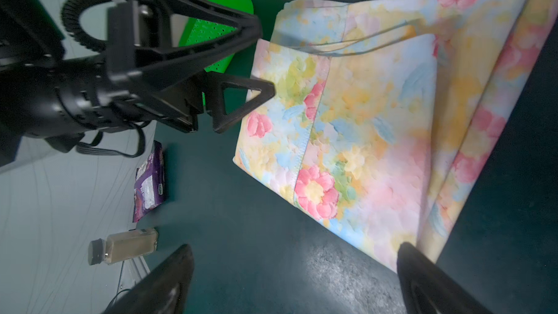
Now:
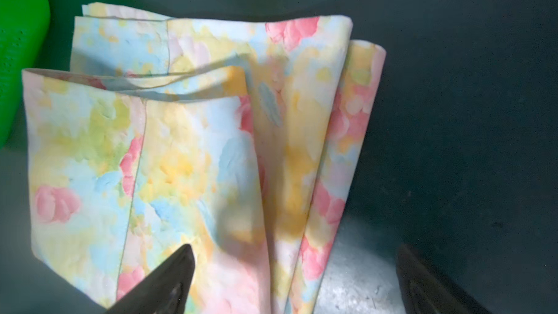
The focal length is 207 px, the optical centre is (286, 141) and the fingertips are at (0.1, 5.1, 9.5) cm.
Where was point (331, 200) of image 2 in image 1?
[493, 118]
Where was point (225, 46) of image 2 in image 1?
[396, 16]
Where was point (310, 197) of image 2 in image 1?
[471, 116]
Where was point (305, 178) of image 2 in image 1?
[471, 99]
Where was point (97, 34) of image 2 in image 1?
[294, 19]
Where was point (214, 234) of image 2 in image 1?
[389, 136]
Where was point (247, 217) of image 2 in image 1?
[426, 119]
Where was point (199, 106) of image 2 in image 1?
[396, 46]
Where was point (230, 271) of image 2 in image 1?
[399, 163]
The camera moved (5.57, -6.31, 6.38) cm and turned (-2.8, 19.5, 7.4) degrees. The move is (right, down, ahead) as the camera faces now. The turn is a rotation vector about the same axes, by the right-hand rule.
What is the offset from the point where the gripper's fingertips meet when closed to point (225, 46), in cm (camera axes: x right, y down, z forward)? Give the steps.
In image 1: (396, 16)
Lens distortion: small
Corrected for the turn = (396, 16) rotated by (2.8, -19.5, -7.4) degrees = (303, 7)
Disparity in x = 303 - 225 = 78 px
Pixels from centre = 303 - 286 = 17 px
Depth = (focal length * move right - pixels from centre * move ahead) / disparity = (207 * 5.57 - 17 * 6.38) / 78 = (1152.99 - 108.46) / 78 = 1044.53 / 78 = 13.4 cm
Right of the camera ≈ -4.0 cm
Down from the camera ≈ -5.7 cm
Offset = (right, down, depth) - fingertips = (-4.0, -5.7, 13.4) - (0.1, 5.1, 9.5) = (-4.1, -10.8, 3.9) cm
Between the fingers? no
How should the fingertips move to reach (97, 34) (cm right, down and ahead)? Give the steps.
In image 1: (294, 19)
Lens distortion: small
Corrected for the turn = (294, 19) rotated by (2.8, -19.5, -7.4) degrees = (202, 2)
Disparity in x = 202 - 97 = 105 px
Pixels from centre = 202 - 286 = -84 px
Depth = (focal length * move right - pixels from centre * move ahead) / disparity = (207 * 5.57 - (-84) * 6.38) / 105 = (1152.99 - (-535.92)) / 105 = 1688.91 / 105 = 16.1 cm
Right of the camera ≈ -14.9 cm
Down from the camera ≈ -7.8 cm
Offset = (right, down, depth) - fingertips = (-14.9, -7.8, 16.1) - (0.1, 5.1, 9.5) = (-15.0, -12.9, 6.6) cm
Between the fingers? no
